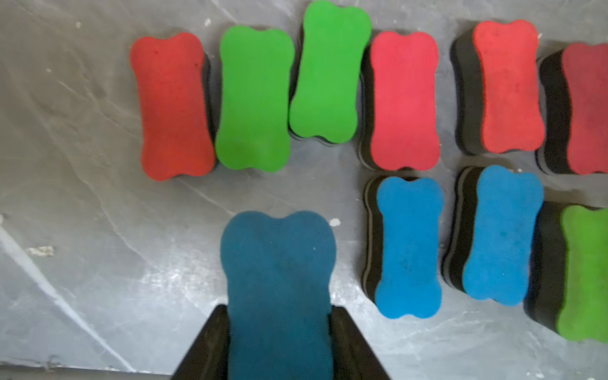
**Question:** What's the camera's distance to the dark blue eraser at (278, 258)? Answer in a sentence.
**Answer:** The depth of the dark blue eraser at (278, 258) is 9.6 cm.

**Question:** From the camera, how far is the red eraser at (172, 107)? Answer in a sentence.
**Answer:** The camera sees the red eraser at (172, 107) at a depth of 13.6 cm.

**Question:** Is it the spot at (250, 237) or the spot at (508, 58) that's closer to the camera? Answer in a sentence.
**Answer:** Checking the spot at (250, 237) against the spot at (508, 58), the one with less depth is the spot at (250, 237).

